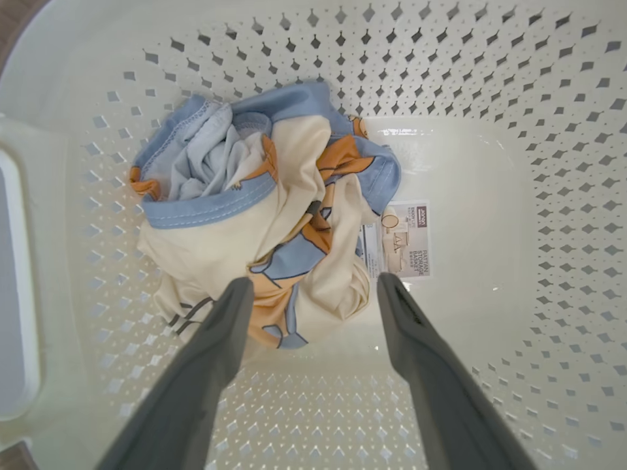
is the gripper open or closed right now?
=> it's open
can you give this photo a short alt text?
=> a gripper reaches down toward crumpled blue, cream and orange fabric in a pale laundry basket.
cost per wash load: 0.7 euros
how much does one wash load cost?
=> 0.7 euros
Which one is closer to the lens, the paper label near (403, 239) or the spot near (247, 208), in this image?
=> The spot near (247, 208).
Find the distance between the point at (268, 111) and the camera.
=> About 0.184 m.
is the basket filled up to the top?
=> no, most of the bottom is still bare.
